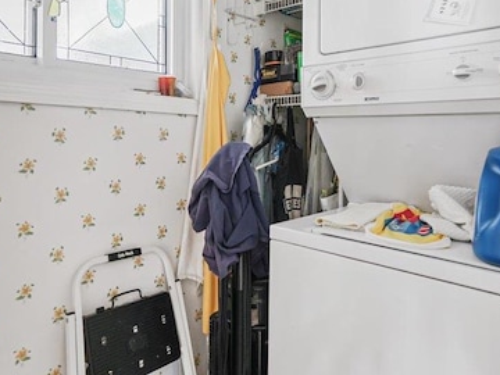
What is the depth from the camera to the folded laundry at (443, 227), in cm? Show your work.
Edge pixels: (421, 215), (470, 240)
True span parallel to the image plane ≈ 12.7 cm
Apparent span = √((470 − 421)² + (240 − 215)²) = 55 px
Focal length ≈ 390 px
Depth = focal length × true span ÷ apparent span = 390 × 12.7 ÷ 55 = 90.1 cm
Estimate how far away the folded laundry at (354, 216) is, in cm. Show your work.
Edge pixels: (315, 222), (393, 204)
True span parallel to the image plane ≈ 21.3 cm
Apparent span = √((393 − 315)² + (222 − 204)²) = 80 px
Depth = focal length × true span ÷ apparent span = 390 × 21.3 ÷ 80 = 103.8 cm
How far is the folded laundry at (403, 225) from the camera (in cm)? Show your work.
Edge pixels: (372, 221), (450, 241)
True span parallel to the image plane ≈ 19.3 cm
Apparent span = √((450 − 372)² + (241 − 221)²) = 81 px
Depth = focal length × true span ÷ apparent span = 390 × 19.3 ÷ 81 = 92.9 cm
